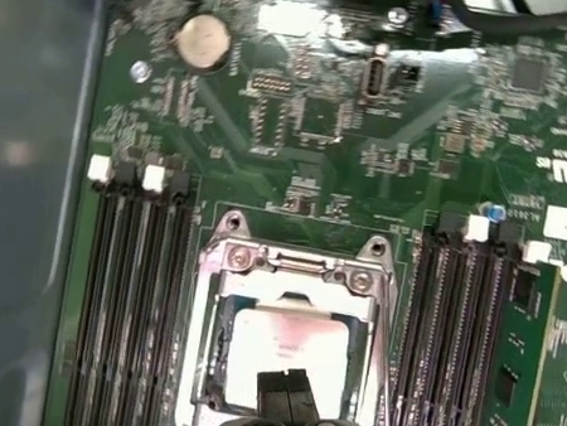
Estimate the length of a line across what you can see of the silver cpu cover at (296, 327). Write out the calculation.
Physical span ≈ 7.5 cm
Edges: (190, 322), (388, 333)
Span in the image = sqrt((388 - 190)^2 + (333 - 322)^2) = 198 px
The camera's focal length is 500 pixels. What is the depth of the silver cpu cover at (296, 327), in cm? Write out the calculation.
Depth = focal length * physical span / span in the image = 500 * 7.5 / 198 = 18.9 cm
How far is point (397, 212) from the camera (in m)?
0.19
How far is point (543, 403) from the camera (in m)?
0.19
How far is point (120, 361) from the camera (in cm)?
19.7
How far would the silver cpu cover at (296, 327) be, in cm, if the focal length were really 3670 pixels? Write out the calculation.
Depth = focal length * physical span / span in the image = 3670 * 7.5 / 198 = 139.0 cm
